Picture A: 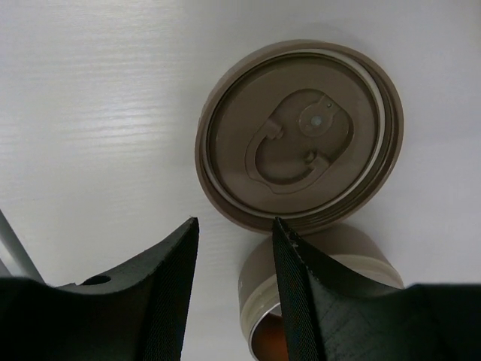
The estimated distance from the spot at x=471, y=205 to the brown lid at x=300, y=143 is 15.1 cm.
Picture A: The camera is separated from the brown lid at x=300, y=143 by 17.8 cm.
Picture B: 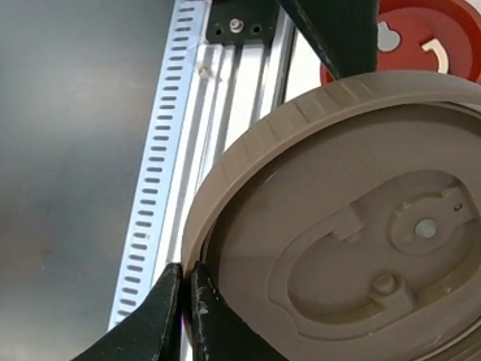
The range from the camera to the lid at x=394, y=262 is 16.0 cm.
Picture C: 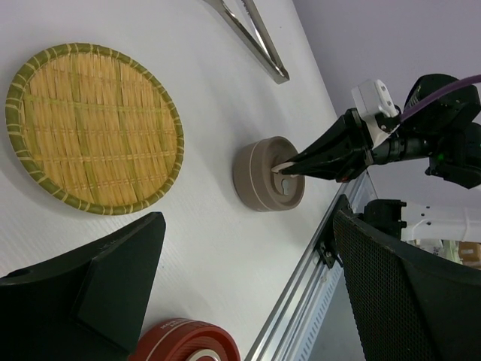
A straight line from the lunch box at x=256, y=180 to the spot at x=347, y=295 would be 43.0 cm long.
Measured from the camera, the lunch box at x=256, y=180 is 43.3 cm away.
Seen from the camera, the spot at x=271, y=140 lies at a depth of 45.0 cm.
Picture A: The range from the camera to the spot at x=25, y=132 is 16.0 cm.
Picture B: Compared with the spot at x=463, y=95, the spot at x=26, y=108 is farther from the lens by 47.8 cm.
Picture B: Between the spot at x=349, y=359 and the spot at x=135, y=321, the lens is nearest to the spot at x=135, y=321.
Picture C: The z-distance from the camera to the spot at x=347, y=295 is 68.3 cm.
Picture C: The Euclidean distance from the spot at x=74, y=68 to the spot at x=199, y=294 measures 29.6 cm.
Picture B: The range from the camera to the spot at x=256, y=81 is 48.9 cm.
